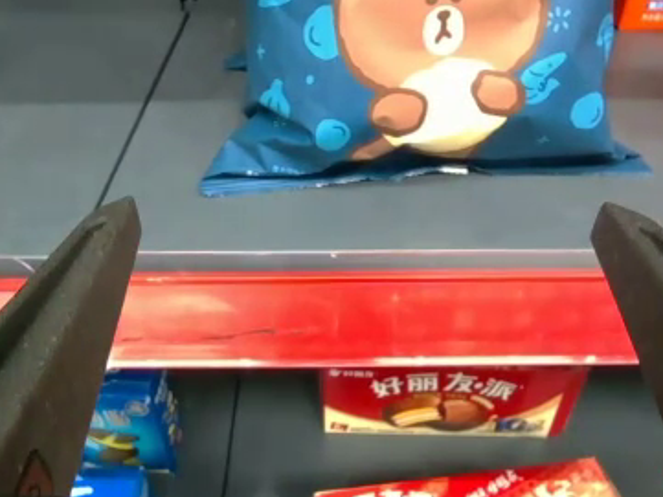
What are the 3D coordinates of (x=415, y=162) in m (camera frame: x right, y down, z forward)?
(0.039, -0.039, 0.276)

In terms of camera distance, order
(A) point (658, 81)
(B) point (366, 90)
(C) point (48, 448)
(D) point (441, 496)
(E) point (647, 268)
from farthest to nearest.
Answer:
(D) point (441, 496)
(A) point (658, 81)
(B) point (366, 90)
(E) point (647, 268)
(C) point (48, 448)

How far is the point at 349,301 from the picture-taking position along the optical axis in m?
0.238

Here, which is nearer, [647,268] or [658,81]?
[647,268]

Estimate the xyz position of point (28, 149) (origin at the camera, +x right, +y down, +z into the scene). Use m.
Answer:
(-0.156, -0.051, 0.307)

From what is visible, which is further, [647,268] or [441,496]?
[441,496]

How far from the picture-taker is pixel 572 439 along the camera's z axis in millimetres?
567

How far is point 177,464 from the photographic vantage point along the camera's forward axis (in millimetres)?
546

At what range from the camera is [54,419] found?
85 mm

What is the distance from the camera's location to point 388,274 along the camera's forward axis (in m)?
0.237

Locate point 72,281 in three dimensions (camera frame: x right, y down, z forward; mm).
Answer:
(-43, 6, 100)

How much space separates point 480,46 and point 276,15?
84mm

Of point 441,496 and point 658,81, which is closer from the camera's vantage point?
point 658,81

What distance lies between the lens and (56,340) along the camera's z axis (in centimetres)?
8.7

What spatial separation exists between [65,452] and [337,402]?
0.471m

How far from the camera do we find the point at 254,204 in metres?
0.266

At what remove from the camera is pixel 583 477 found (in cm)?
47.0

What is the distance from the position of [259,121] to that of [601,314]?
16.8 centimetres

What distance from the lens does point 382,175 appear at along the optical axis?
27.3cm

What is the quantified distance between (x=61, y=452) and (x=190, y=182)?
0.205m

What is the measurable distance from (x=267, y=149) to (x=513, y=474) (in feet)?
1.137

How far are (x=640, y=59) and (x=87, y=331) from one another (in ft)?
1.257

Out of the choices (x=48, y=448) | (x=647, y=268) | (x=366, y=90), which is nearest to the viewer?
(x=48, y=448)
